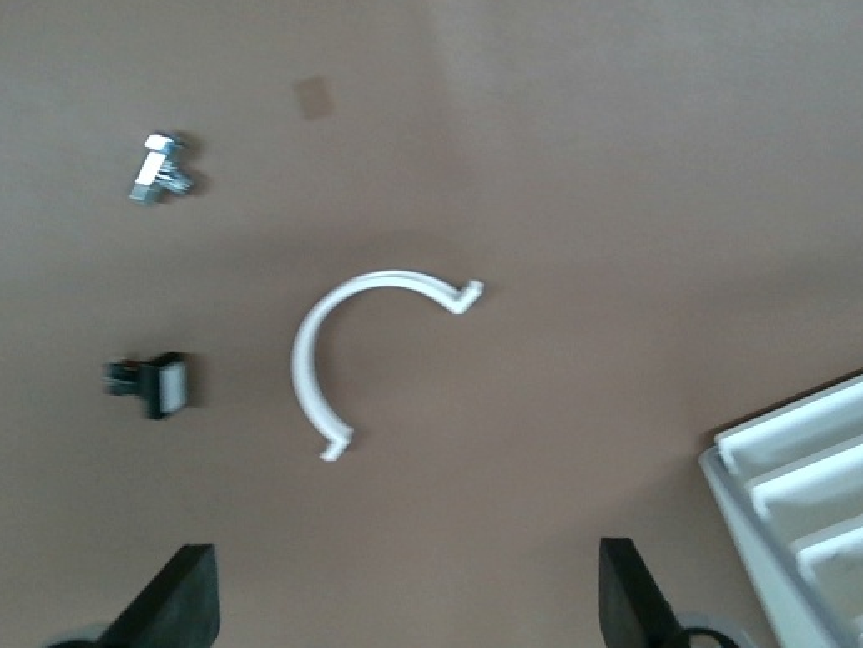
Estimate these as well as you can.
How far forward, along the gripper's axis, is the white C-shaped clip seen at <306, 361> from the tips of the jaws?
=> Along the gripper's pointing direction, the white C-shaped clip seen at <306, 361> lies ahead of the fingertips by 36.9 centimetres.
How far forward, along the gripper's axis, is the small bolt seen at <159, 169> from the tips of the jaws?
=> Along the gripper's pointing direction, the small bolt seen at <159, 169> lies ahead of the fingertips by 34.4 centimetres.
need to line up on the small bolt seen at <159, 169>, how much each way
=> To aim the arm at the small bolt seen at <159, 169>, jog it 21.6 centimetres to the left and 14.0 centimetres up.
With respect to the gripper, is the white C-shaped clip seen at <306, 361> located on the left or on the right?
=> To center on the white C-shaped clip seen at <306, 361>, the arm must translate left.
